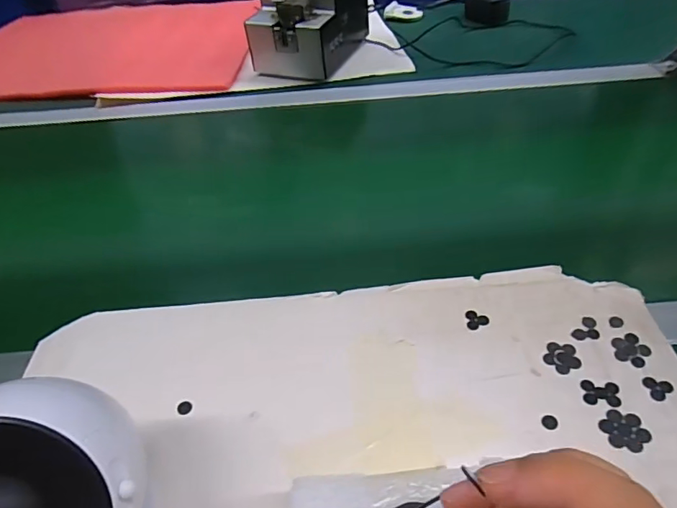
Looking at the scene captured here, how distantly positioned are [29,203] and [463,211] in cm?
104.0

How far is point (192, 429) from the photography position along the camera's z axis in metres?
0.34

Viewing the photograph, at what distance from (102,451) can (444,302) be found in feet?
0.90

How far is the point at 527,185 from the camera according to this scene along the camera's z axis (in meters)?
1.33

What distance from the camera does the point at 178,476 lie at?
31.1cm

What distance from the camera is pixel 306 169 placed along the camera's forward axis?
1.27 metres

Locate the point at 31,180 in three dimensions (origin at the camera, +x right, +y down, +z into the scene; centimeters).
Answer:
(-53.7, -12.7, 86.8)

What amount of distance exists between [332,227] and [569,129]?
67.5 cm

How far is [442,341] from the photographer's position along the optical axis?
1.245 feet

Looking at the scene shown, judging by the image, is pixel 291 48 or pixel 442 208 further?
pixel 442 208

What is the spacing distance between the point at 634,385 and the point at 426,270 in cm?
108.7

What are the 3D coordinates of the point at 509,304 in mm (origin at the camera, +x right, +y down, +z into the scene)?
(142, 43, 399)

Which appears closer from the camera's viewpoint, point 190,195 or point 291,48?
point 291,48

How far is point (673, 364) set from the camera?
0.35 m

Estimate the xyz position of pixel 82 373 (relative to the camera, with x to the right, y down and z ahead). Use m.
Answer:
(-0.194, 0.092, 0.370)

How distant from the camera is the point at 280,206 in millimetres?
1262

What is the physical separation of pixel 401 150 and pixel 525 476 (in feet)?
4.14

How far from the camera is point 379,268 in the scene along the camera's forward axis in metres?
1.39

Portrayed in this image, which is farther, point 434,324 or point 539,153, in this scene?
point 539,153

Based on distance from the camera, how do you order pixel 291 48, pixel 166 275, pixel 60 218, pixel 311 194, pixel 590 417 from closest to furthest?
pixel 590 417 → pixel 291 48 → pixel 60 218 → pixel 166 275 → pixel 311 194

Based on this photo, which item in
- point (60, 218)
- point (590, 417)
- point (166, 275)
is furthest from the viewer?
point (166, 275)

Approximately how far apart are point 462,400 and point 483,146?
1.11m

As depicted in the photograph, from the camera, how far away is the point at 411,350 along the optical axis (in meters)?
0.38
